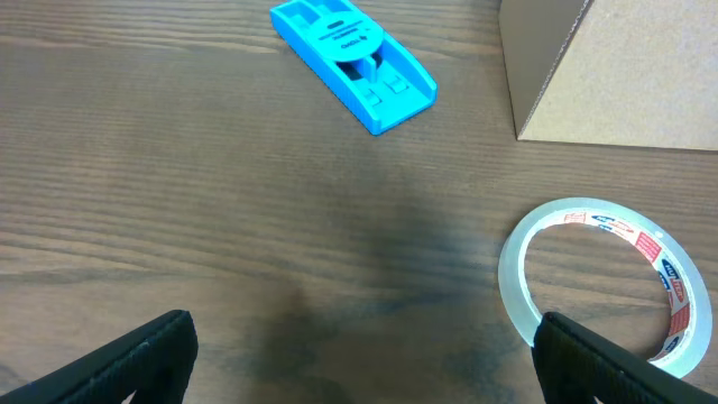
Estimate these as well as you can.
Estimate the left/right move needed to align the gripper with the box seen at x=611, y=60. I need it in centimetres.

12.1 centimetres right

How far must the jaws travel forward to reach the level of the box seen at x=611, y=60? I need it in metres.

Approx. 0.115 metres

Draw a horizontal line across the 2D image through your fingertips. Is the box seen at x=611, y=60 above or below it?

Above

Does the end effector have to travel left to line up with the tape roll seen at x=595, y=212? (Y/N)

N

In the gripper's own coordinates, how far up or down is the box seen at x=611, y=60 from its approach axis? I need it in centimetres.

5.8 centimetres up

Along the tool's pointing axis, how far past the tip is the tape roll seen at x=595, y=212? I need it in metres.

Approx. 0.102 metres

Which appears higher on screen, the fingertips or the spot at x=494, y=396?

The fingertips

